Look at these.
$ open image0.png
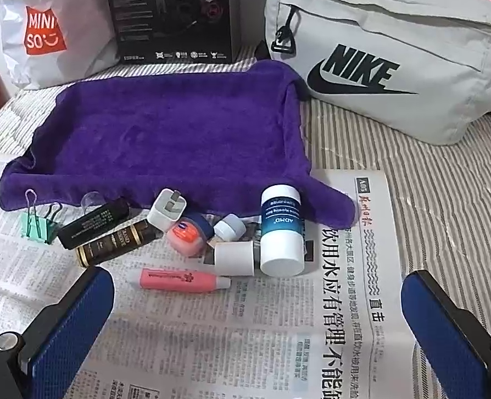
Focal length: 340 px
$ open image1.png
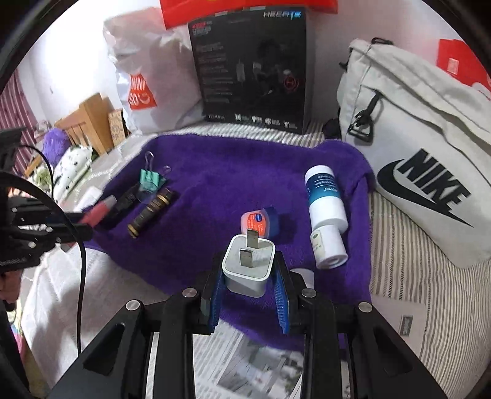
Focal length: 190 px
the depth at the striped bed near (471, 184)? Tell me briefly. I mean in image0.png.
Depth: 13.2 inches.
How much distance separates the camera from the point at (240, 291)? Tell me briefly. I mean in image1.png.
Depth: 4.2 inches.
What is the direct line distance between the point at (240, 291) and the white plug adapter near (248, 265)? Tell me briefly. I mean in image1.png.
About 0.8 inches.
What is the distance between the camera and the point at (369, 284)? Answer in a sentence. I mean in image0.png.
I'd say 10.6 inches.
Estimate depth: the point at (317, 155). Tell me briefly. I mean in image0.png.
Estimated at 14.9 inches.
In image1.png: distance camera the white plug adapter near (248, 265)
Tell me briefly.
Close to 3.9 inches.
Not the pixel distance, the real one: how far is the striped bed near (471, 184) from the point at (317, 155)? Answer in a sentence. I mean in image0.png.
I'd say 7.6 inches.
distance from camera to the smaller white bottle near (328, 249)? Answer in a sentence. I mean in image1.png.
I'd estimate 5.6 inches.
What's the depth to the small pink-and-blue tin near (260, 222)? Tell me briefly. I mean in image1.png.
Around 6.9 inches.
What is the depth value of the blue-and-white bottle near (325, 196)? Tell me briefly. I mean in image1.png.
6.7 inches.
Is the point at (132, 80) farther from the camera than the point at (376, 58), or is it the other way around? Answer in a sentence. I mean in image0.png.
The farther one is the point at (132, 80).
